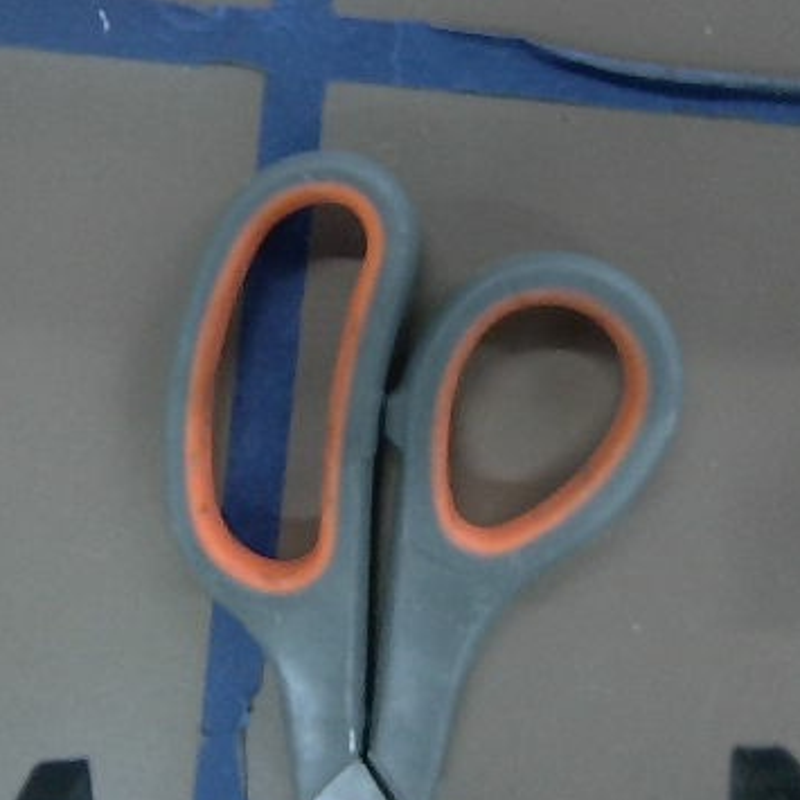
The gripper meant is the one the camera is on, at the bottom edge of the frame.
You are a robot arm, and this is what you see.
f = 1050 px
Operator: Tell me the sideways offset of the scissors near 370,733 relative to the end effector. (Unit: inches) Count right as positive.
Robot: -0.2
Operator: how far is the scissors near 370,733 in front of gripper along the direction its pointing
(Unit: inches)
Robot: 0.4
